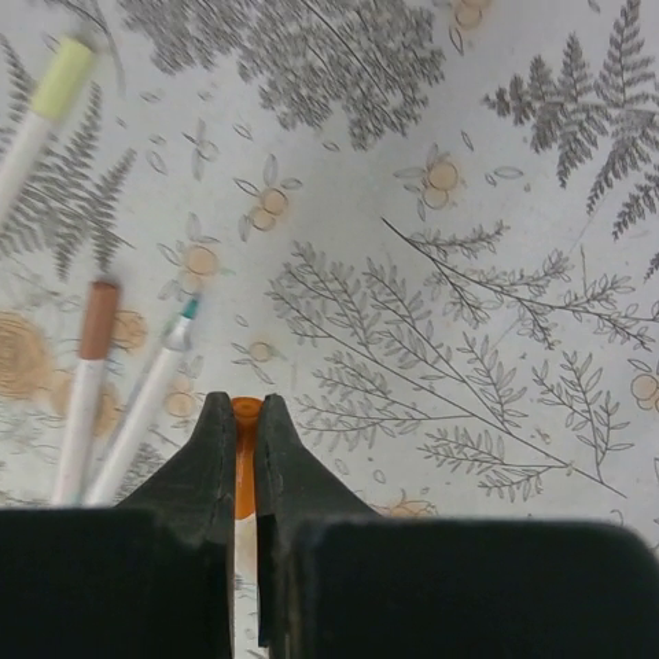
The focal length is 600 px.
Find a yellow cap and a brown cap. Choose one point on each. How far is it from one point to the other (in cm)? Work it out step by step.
Yellow cap: at (66, 74), depth ≈ 21.9 cm
Brown cap: at (103, 291), depth ≈ 23.7 cm
Offset in the image plane ≈ 8.0 cm
Depth offset = 23.7 - 21.9 = 1.8 cm
Distance = √(offset in the image plane² + depth offset²) = √(8.0² + 1.8²) = 8.2 cm
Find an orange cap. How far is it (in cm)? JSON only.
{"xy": [245, 405], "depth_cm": 13.4}
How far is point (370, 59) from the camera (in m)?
0.206
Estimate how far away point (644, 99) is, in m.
0.193
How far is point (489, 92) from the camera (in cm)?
20.1
